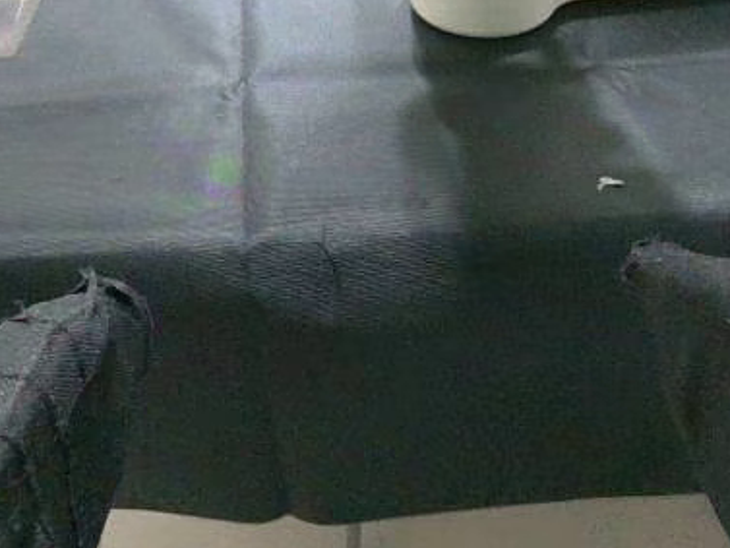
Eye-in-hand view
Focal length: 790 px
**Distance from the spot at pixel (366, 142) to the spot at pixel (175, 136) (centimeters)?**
The direct distance between the spot at pixel (175, 136) and the spot at pixel (366, 142) works out to 5.9 centimetres.

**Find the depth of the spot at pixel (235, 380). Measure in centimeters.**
As far as I can tell, the spot at pixel (235, 380) is 23.4 centimetres from the camera.

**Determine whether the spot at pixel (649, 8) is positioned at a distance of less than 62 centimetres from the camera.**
yes

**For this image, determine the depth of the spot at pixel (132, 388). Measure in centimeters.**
The camera is separated from the spot at pixel (132, 388) by 9.4 centimetres.

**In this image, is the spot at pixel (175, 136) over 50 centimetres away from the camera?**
no

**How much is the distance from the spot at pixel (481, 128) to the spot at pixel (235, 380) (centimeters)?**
Taking depth into account, the spot at pixel (481, 128) and the spot at pixel (235, 380) are 10.6 centimetres apart.

